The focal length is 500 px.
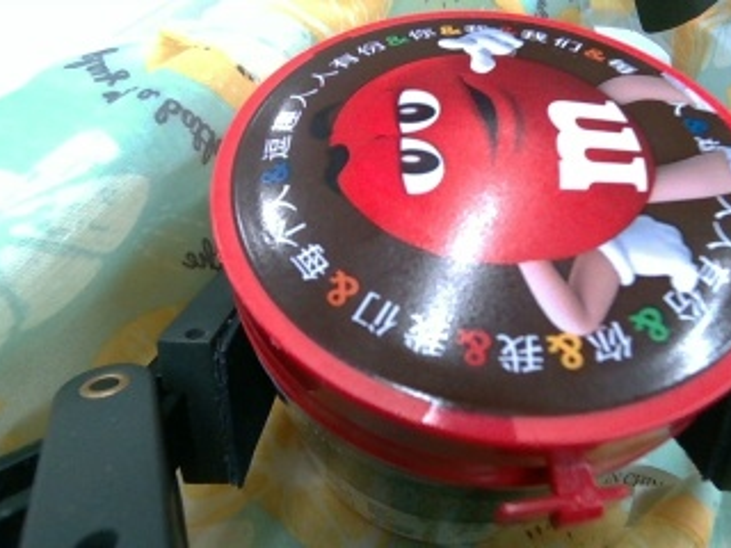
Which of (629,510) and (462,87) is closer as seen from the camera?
(462,87)

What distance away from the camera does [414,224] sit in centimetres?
6.2

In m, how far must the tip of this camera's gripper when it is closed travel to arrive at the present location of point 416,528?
0.047

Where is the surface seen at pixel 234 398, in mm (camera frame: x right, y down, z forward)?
(-20, 19, 79)

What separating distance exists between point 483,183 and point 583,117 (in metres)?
0.022

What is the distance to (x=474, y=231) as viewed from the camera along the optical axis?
0.061 metres

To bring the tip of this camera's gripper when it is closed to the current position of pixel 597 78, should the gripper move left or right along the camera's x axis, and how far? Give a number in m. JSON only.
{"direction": "right", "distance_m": 0.020}

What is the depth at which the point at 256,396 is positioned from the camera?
0.087m

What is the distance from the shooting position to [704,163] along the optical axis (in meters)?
0.067

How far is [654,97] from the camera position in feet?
0.248

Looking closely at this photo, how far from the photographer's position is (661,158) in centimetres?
6.8

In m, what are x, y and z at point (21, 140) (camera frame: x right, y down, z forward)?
(-0.048, -0.019, 0.073)

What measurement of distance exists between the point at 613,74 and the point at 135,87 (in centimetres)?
7.8

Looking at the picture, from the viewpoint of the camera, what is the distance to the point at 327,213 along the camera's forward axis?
0.207 ft

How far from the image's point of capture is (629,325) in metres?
0.053

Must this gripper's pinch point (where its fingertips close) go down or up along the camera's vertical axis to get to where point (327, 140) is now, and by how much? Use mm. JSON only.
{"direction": "up", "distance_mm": 26}

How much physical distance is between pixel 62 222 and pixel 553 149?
6.9cm

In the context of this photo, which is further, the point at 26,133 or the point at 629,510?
the point at 629,510

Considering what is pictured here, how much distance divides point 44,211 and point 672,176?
0.086m

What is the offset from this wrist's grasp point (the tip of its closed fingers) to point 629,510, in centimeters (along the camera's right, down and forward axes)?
(4.5, 4.9, 0.1)

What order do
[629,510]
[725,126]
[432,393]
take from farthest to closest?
[629,510]
[725,126]
[432,393]

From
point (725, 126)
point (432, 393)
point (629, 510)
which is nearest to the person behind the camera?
point (432, 393)

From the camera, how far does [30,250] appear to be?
0.069 meters

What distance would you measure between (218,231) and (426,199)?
26mm

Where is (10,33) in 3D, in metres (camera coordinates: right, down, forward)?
(-0.114, -0.078, 0.168)
